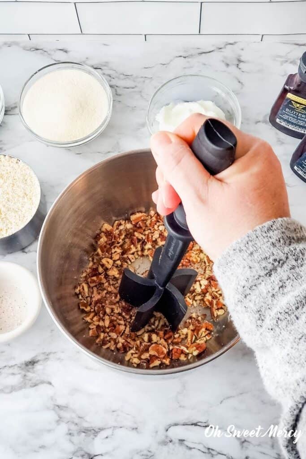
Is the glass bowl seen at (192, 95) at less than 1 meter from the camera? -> Yes.
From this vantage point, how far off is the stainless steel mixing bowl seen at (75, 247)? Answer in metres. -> 0.750
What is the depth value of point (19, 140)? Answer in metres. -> 0.818
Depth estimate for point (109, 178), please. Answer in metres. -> 0.742
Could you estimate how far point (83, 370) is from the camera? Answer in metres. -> 0.727
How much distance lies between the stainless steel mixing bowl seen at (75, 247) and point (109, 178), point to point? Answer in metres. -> 0.084
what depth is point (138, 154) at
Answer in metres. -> 0.725
